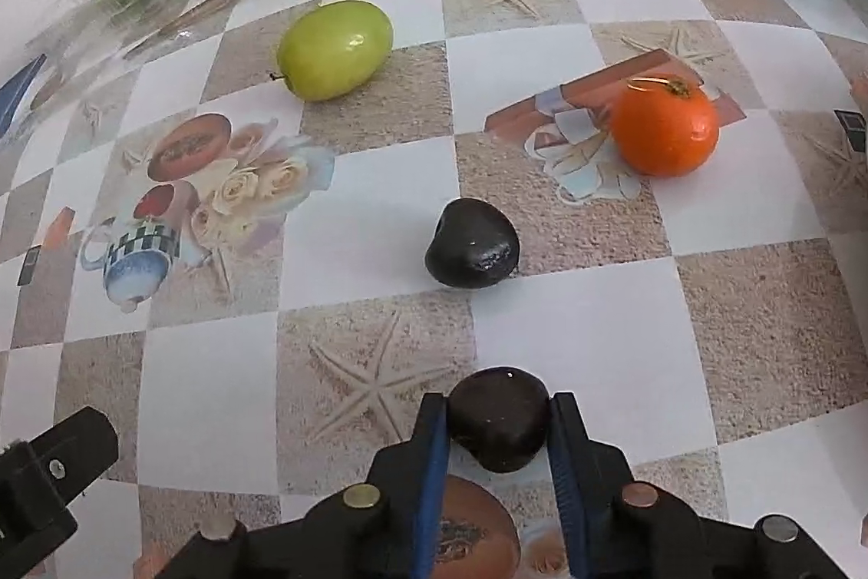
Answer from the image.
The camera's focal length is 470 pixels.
Operator: Which of the plum at pixel [500, 420] or the dark fruit at pixel [473, 245] has the larger y coordinate if y increases upward in the image?
Robot: The dark fruit
Operator: If a detector's box for the dark fruit at pixel [473, 245] landed squarely on the orange at pixel [665, 128], is the box displaced to the left or right of where it belongs?
Robot: Right
Operator: With zero at the image's left edge, would a horizontal ruler reading at the dark fruit at pixel [473, 245] exceed one at the green fruit at pixel [334, 49]?
Robot: Yes
Operator: With x counting up from the image's left edge, would assigning the plum at pixel [500, 420]'s x to the orange at pixel [665, 128] by mistake give an x that is too small or too large?
Robot: Too small
Operator: Sorting the dark fruit at pixel [473, 245] and the orange at pixel [665, 128] by pixel row counted from the top, smallest first, which ends up first in the list: the dark fruit at pixel [473, 245] or the orange at pixel [665, 128]?
Robot: The orange
